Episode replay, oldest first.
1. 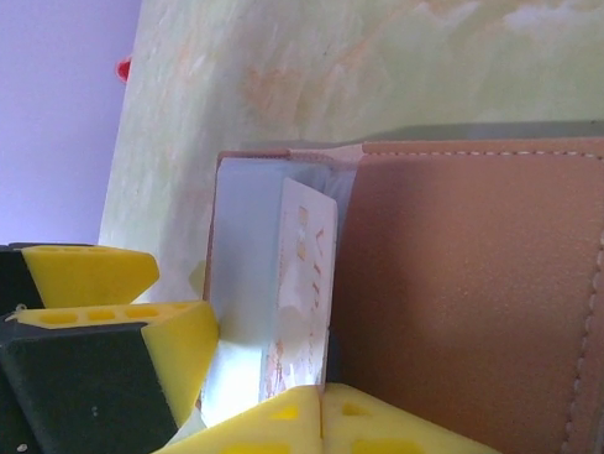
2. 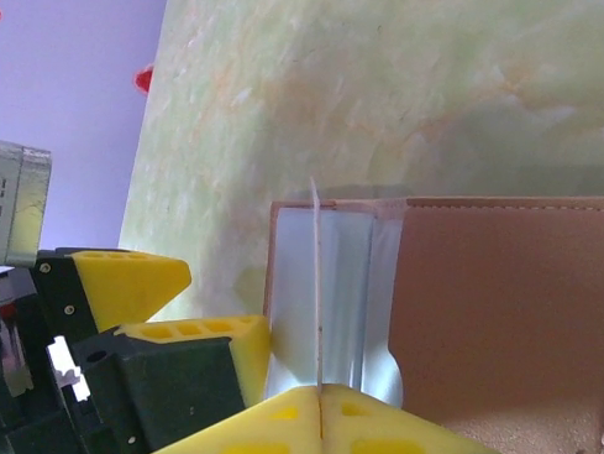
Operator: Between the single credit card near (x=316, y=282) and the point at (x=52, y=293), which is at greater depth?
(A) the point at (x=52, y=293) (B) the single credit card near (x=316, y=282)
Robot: (A)
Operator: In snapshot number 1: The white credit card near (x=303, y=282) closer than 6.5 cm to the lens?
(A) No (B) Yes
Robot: (A)
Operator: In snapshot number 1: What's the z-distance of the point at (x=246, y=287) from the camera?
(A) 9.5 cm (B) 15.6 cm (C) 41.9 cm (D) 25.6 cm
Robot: (B)
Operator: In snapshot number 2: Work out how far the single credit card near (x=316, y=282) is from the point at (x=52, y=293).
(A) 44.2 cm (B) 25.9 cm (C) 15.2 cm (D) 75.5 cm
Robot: (C)
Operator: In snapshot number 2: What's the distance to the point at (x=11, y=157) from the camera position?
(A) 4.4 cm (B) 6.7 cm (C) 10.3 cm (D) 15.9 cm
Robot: (D)
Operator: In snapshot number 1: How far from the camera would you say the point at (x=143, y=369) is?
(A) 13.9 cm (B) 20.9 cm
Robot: (A)
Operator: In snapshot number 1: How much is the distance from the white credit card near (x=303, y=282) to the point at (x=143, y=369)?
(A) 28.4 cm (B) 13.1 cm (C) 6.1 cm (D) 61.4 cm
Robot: (C)
